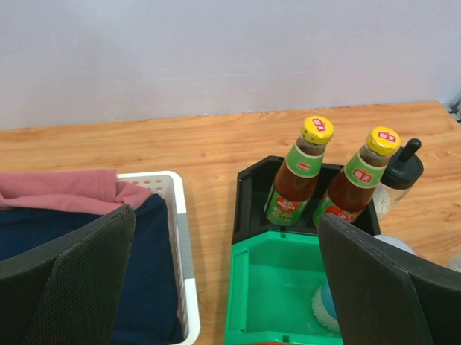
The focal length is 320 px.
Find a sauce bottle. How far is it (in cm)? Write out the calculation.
Position in the image: (292, 189)
Edge pixels: (283, 163), (316, 179)
Size in pixels = √((316 - 283)² + (179 - 163)²) = 37 px
Real size ≈ 4.4 cm
Depth = focal length × real size / size in pixels = 320 × 4.4 / 37 = 38.1 cm
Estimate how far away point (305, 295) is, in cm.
41.6
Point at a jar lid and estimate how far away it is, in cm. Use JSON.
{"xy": [404, 169], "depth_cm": 42.3}
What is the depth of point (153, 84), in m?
0.532
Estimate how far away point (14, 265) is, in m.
0.083
